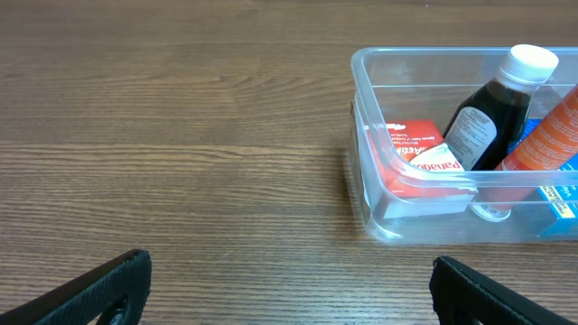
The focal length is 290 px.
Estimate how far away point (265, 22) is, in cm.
47.7
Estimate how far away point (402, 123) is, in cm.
27.4
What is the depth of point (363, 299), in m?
0.204
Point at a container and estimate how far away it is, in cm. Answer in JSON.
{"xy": [416, 81], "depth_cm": 25.4}
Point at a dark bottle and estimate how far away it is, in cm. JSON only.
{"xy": [489, 120], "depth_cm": 22.7}
